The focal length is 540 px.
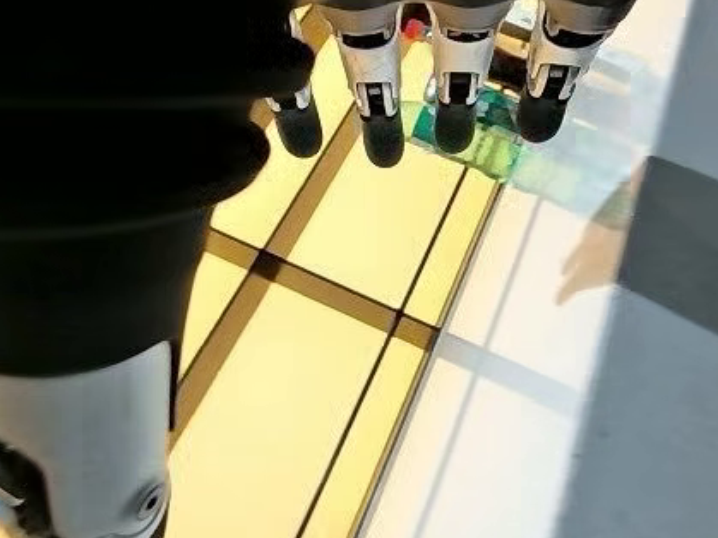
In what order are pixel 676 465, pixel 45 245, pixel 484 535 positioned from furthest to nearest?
pixel 484 535
pixel 676 465
pixel 45 245

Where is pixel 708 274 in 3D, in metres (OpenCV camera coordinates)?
(0.087, 0.002, 0.131)

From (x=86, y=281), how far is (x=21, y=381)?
0.052ft

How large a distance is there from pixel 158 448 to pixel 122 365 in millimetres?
18

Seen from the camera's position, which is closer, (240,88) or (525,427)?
(240,88)

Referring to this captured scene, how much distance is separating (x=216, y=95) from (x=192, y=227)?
0.015 meters

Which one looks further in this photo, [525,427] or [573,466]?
[525,427]

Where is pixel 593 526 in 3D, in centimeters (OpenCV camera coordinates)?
(5.0, 5.5, 11.2)

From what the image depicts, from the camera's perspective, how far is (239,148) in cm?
6.2

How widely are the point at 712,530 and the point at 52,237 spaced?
5.11 inches

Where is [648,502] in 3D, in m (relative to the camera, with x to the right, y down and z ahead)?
(0.062, 0.050, 0.112)

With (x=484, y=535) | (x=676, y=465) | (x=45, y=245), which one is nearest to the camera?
(x=45, y=245)

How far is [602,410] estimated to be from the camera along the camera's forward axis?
0.122 metres

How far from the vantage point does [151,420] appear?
7.5 cm

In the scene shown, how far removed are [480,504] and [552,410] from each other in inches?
1.46

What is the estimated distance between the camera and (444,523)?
0.171 metres

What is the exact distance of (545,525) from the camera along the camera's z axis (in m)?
0.115

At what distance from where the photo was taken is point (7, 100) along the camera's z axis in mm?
48

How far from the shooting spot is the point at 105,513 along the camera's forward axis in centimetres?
7.8

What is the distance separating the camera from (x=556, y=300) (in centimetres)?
15.5

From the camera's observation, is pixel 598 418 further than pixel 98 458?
Yes

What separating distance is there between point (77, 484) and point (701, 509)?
0.387 feet

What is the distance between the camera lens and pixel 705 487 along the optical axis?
0.112m
